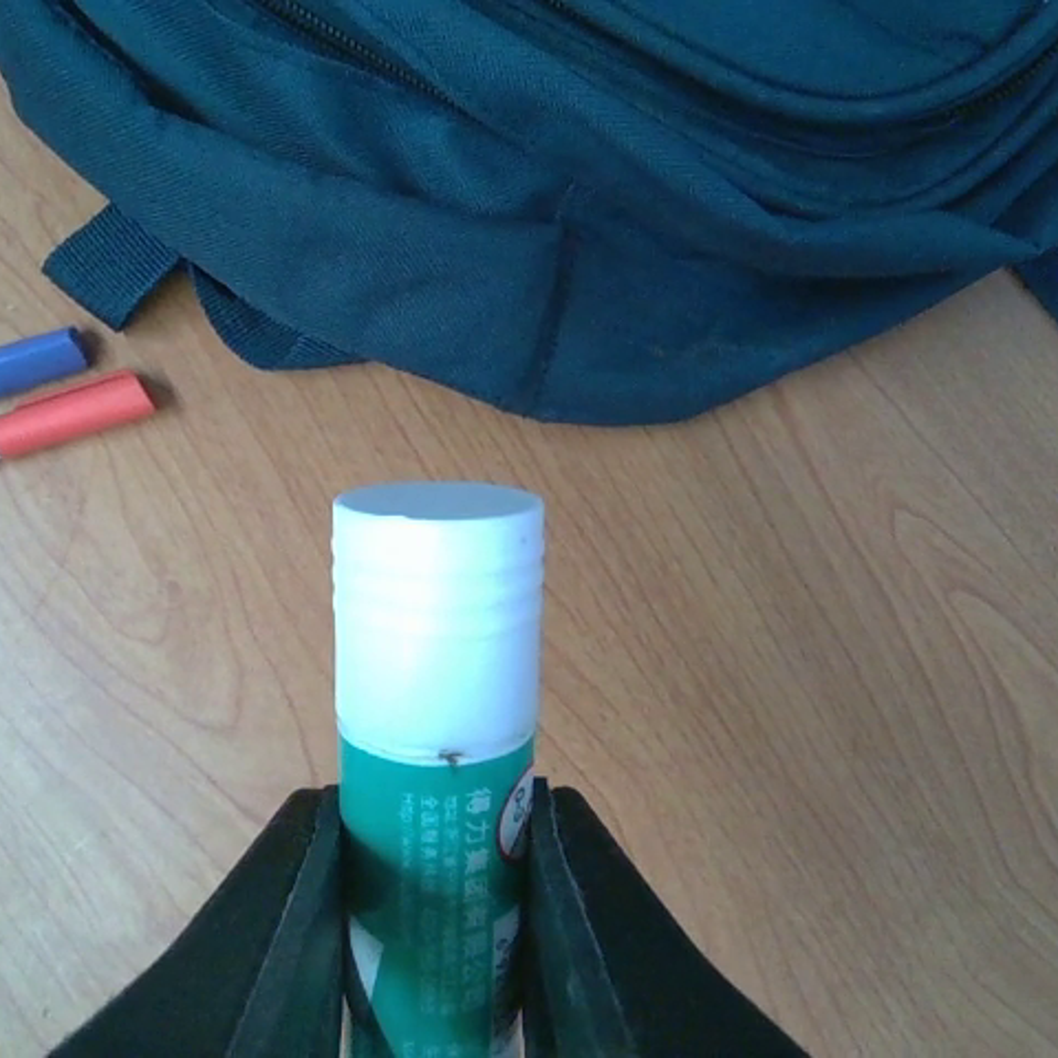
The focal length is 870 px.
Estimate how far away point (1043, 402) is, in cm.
24.1
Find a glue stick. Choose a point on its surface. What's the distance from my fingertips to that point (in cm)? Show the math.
Where the fingertips would meet: pixel (431, 833), depth ~ 9.5 cm
Glue stick: pixel (437, 560), depth ~ 7.8 cm
Ahead = object depth - fingertip depth = 7.8 - 9.5 = -1.7 cm
Right of the fingertips ~ 0.0 cm
Down from the fingertips ~ -3.1 cm
Straight-line distance = sqrt(ahead**2 + right**2 + down**2) = sqrt((-1.7)**2 + 0.0**2 + (-3.1)**2) = 3.5 cm
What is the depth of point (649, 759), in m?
0.225
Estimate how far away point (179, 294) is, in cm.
23.5
